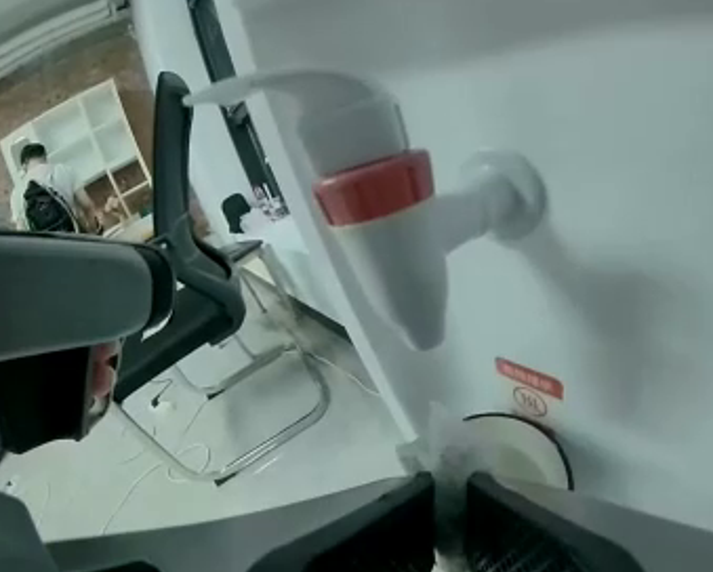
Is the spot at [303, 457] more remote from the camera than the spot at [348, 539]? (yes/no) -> Yes.
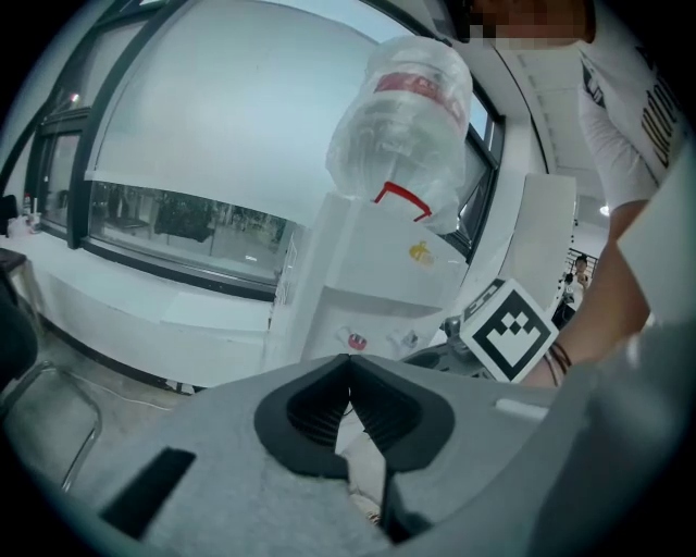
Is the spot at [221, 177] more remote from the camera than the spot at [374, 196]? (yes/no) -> Yes.
